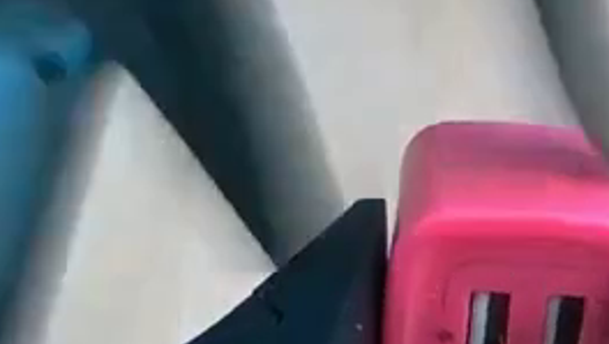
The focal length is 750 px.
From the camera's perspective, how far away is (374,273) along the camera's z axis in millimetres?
85

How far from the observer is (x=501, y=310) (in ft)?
0.280

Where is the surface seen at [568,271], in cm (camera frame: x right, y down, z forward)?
(3.0, 1.1, 8.3)

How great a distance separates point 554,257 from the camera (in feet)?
0.270

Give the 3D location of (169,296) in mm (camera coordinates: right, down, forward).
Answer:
(-40, 38, 248)

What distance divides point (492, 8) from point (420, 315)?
0.200m

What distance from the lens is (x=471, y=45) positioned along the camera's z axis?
0.259 metres

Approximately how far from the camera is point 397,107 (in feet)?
0.839

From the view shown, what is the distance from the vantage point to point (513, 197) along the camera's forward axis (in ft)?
0.289

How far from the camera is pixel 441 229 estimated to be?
0.274 feet

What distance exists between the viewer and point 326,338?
6.8 centimetres

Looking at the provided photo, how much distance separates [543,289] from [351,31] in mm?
205

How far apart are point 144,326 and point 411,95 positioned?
4.39 inches

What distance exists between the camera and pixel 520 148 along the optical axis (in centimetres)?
10.6

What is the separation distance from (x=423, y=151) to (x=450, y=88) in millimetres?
150

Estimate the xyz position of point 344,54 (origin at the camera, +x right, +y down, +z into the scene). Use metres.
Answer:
(0.015, -0.043, 0.274)
